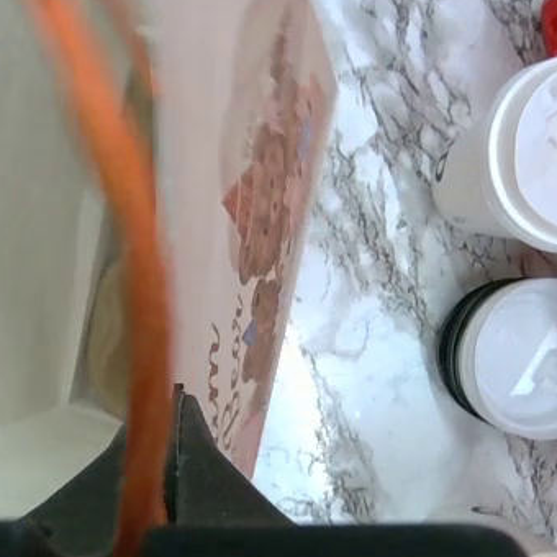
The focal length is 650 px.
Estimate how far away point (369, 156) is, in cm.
40.6
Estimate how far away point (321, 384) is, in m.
0.41
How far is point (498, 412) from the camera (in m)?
0.37
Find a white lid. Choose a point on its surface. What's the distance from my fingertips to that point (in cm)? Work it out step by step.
Where the fingertips would meet: pixel (169, 408), depth ≈ 14.9 cm
White lid: pixel (539, 356), depth ≈ 37.6 cm
Ahead = object depth - fingertip depth = 37.6 - 14.9 = 22.7 cm
Right of the fingertips ≈ 20.8 cm
Down from the fingertips ≈ 0.0 cm
Total distance = √(ahead² + right² + down²) = √(22.7² + 20.8² + 0.0²) = 30.8 cm
